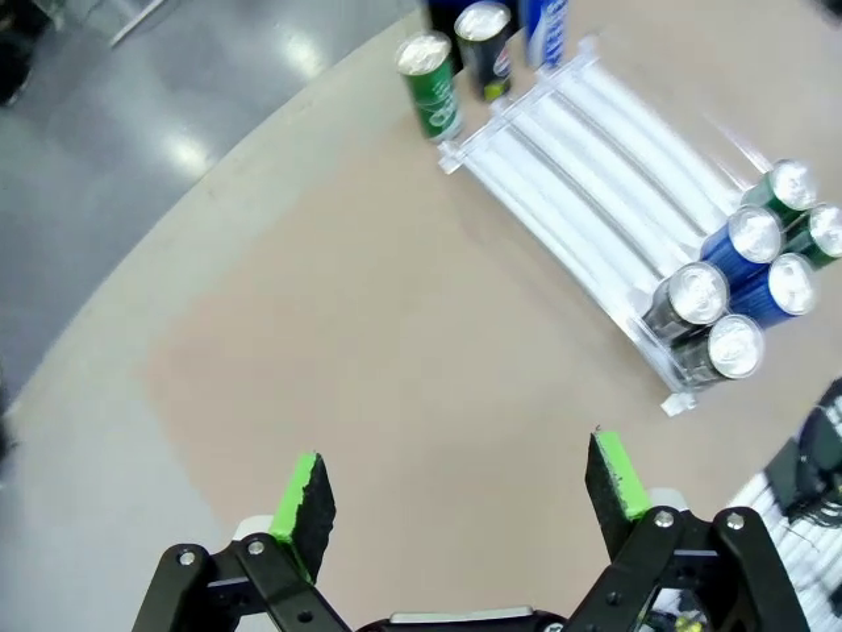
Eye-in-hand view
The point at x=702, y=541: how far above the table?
It's 0.377 metres up.
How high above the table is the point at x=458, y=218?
It's 0.000 metres up.
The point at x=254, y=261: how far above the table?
It's 0.000 metres up.
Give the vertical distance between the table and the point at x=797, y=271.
It's 0.142 metres up.
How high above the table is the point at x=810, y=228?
Its height is 0.140 metres.
